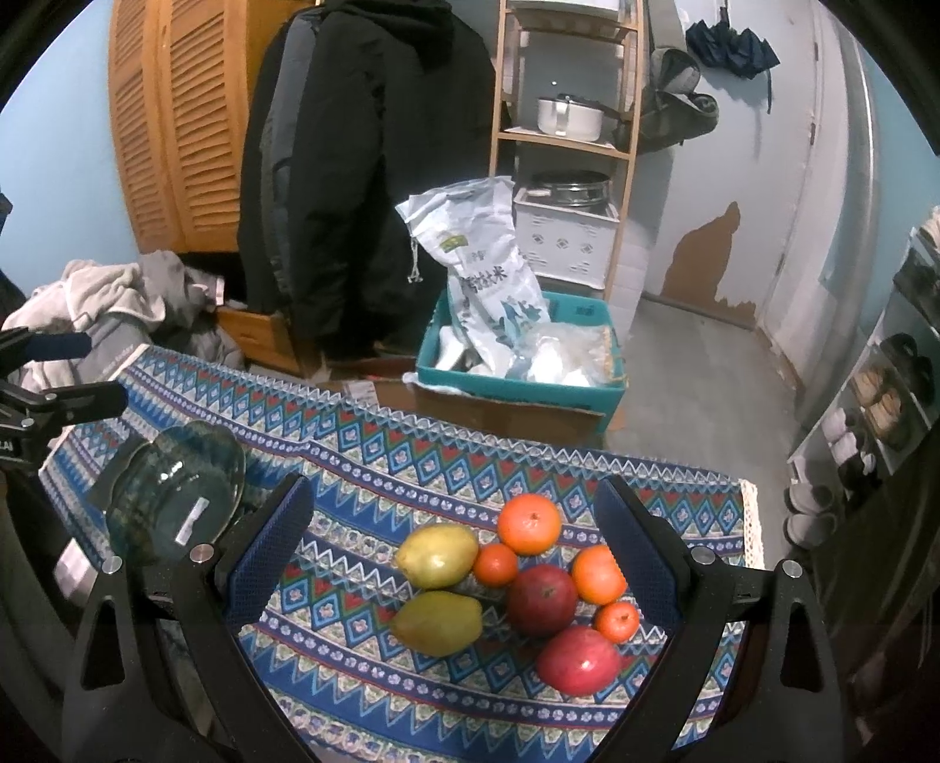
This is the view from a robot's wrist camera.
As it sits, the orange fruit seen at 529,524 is 0.040 m tall.
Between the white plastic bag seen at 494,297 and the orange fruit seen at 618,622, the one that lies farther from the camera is the white plastic bag.
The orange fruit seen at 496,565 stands 0.027 m high.
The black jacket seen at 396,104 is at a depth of 0.501 m.
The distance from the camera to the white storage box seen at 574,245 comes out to 0.697 m.
